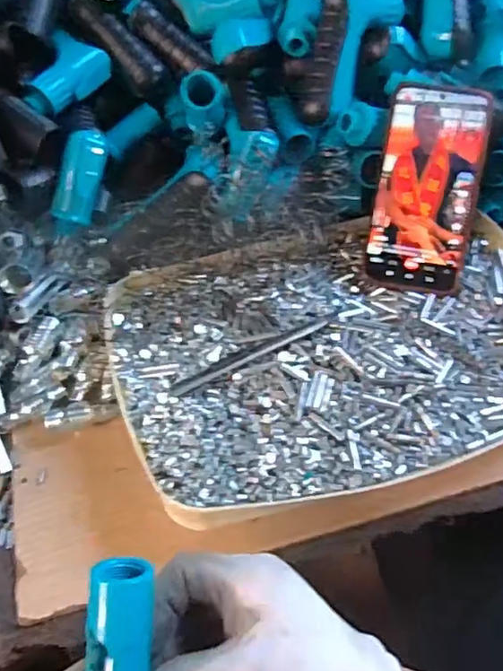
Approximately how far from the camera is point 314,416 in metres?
0.383

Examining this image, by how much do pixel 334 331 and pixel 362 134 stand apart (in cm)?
17.9

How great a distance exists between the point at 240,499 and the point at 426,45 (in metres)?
0.433

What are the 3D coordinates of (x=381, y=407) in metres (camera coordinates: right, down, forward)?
(0.089, 0.049, 0.393)

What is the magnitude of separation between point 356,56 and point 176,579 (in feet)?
1.427

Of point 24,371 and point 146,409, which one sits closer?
point 146,409

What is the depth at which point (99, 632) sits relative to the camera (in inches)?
10.05

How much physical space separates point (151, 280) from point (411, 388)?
8.70 inches

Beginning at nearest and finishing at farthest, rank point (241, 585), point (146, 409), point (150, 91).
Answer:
1. point (241, 585)
2. point (146, 409)
3. point (150, 91)

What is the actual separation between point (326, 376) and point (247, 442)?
0.073 meters

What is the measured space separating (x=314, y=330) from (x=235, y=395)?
0.263 feet

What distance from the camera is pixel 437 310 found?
0.457 m

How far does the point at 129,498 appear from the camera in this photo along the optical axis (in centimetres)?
42.1

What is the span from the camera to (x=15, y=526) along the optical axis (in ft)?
1.312

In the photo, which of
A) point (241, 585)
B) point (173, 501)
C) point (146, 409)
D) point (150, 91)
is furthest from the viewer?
point (150, 91)

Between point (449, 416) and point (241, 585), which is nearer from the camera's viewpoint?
point (241, 585)

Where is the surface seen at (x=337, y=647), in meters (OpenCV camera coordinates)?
(0.040, 0.145, 0.265)

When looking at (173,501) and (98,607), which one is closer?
(98,607)

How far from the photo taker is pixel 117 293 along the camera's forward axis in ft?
1.557

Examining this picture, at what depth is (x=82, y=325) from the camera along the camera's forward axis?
0.469 m

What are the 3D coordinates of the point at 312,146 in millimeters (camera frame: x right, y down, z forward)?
(52, -161, 499)

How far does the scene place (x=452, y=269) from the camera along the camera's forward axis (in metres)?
0.461

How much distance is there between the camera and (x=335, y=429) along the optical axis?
378 mm
